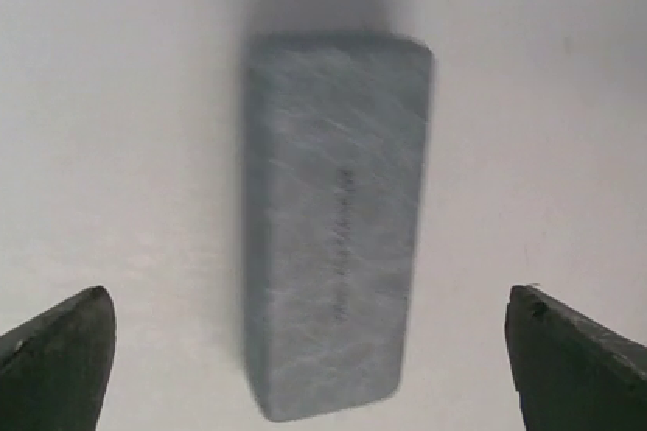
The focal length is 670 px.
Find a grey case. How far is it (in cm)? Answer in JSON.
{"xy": [338, 86], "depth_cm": 23.6}
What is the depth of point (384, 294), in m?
0.281
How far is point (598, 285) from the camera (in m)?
0.385
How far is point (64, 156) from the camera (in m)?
0.245
